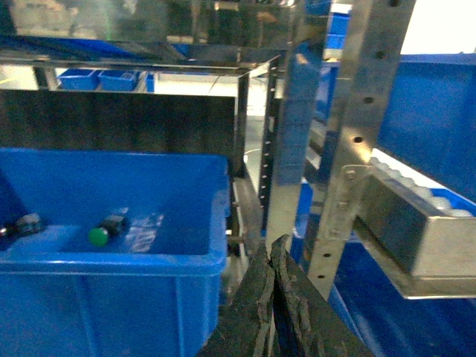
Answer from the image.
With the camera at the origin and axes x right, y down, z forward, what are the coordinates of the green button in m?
(-0.267, 0.098, 0.550)
